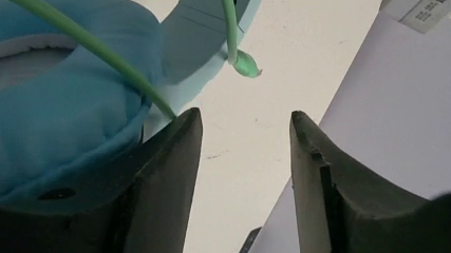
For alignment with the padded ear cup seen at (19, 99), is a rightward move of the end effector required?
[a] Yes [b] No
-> [b]
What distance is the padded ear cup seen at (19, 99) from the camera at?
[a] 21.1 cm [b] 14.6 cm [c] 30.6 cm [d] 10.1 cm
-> [d]
